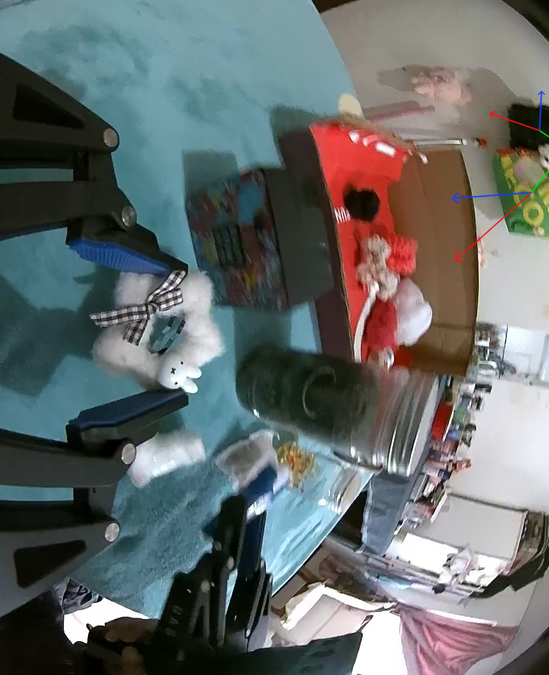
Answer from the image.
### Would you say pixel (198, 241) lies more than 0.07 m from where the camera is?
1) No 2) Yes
2

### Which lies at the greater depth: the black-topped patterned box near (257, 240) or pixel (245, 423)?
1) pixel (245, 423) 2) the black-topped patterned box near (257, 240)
1

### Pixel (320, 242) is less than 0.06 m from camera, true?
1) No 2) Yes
1

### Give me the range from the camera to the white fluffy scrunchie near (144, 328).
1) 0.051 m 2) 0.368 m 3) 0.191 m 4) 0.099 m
4

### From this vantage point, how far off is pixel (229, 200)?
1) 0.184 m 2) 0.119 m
2

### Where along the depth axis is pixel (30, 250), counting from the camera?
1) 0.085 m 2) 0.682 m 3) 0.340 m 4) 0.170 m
1

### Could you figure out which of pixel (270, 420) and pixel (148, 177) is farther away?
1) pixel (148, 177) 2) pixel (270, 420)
2

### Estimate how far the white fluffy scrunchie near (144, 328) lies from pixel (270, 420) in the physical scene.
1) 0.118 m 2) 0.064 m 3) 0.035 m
1

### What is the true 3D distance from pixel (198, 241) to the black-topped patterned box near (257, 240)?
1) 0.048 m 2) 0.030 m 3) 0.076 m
1

